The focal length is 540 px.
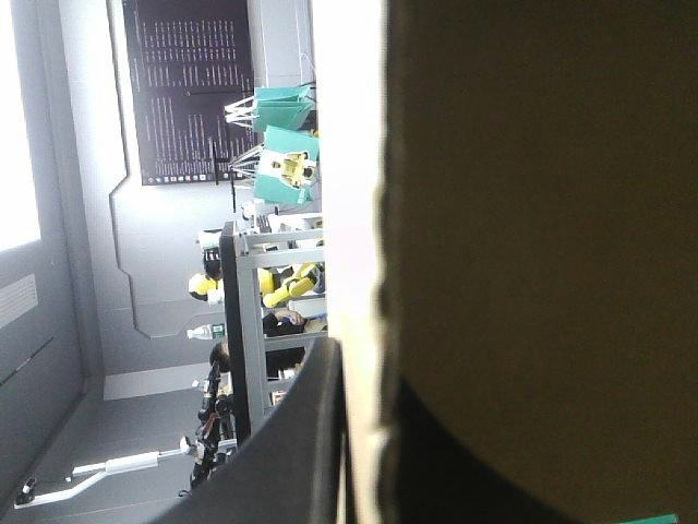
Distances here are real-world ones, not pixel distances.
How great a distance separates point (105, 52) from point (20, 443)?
3614mm

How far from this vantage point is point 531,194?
0.095 metres

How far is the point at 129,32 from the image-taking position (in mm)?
5310

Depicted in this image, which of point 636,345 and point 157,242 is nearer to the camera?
point 636,345

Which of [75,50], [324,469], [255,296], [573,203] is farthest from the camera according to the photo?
[75,50]

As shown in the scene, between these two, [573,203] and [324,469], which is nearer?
[324,469]

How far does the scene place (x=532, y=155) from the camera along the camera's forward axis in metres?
0.093

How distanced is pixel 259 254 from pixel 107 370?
5032mm

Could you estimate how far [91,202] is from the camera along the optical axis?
5.566 m

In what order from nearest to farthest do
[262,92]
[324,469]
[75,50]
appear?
[324,469], [262,92], [75,50]

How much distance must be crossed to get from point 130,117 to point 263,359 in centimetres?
433.3

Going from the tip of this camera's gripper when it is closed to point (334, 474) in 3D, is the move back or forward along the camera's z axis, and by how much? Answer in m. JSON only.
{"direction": "back", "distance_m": 0.049}

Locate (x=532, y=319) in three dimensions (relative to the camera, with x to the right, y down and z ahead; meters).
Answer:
(0.035, 0.016, 0.100)

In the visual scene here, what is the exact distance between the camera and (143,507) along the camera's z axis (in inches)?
171.99

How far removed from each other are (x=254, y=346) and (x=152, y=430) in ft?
12.601

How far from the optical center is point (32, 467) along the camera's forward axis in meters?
4.605

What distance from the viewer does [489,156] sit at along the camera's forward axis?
3.68 inches

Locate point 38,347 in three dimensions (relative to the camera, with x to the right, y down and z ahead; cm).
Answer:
(-273.1, 100.8, 486.7)

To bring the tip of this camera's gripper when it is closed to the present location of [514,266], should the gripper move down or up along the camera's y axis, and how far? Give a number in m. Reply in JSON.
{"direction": "up", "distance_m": 0.026}

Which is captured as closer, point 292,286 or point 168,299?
point 292,286

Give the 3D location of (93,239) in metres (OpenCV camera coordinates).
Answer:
(-2.612, 0.048, 5.646)

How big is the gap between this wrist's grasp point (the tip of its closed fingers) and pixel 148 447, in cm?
532.3

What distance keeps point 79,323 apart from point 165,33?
3.093 m

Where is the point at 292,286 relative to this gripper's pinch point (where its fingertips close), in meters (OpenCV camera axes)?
(-0.324, 0.290, 3.227)

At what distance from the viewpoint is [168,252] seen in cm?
581.7

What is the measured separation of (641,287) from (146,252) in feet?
19.942

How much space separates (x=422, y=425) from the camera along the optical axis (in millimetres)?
81
